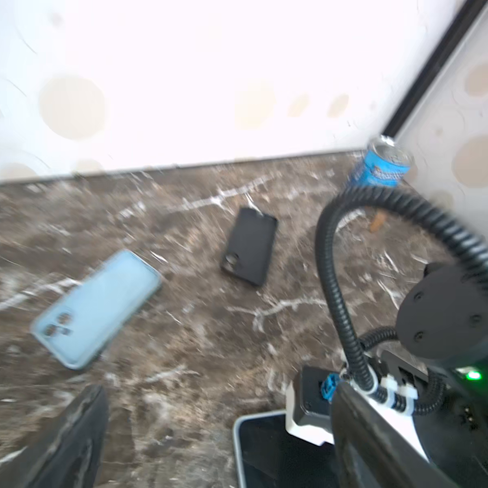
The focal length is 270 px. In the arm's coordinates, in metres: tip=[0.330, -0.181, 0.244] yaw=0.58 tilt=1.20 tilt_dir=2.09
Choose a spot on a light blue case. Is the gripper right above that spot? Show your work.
Light blue case: at (84, 319)
Spot straight below the gripper: (178, 470)
Gap right in the image ≈ -0.126 m
Gap up in the image ≈ 0.136 m
Image right, in the arm's axes = (cos(yaw), sin(yaw)) = (cos(0.58), sin(0.58)) = (0.836, 0.548)
Image up, in the arm's axes = (-sin(yaw), cos(yaw)) = (-0.548, 0.836)
Move = gap right × image right + gap up × image up = -0.126 × (0.836, 0.548) + 0.136 × (-0.548, 0.836) = (-0.180, 0.045) m
Goal = tip + move = (0.330, -0.181) + (-0.180, 0.045) = (0.150, -0.136) m
Distance to move = √((-0.180)² + 0.045²) = 0.186 m
Lined up (within 0.02 m)? 0.186 ≥ 0.02, so no
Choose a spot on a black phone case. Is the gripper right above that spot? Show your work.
Black phone case: at (250, 242)
Spot straight below the gripper: (178, 470)
Gap right in the image ≈ 0.093 m
Gap up in the image ≈ 0.277 m
Image right, in the arm's axes = (cos(yaw), sin(yaw)) = (cos(0.58), sin(0.58)) = (0.836, 0.548)
Image up, in the arm's axes = (-sin(yaw), cos(yaw)) = (-0.548, 0.836)
Move = gap right × image right + gap up × image up = 0.093 × (0.836, 0.548) + 0.277 × (-0.548, 0.836) = (-0.074, 0.283) m
Goal = tip + move = (0.330, -0.181) + (-0.074, 0.283) = (0.256, 0.102) m
Distance to move = √((-0.074)² + 0.283²) = 0.293 m
Lined up (within 0.02 m)? 0.293 ≥ 0.02, so no
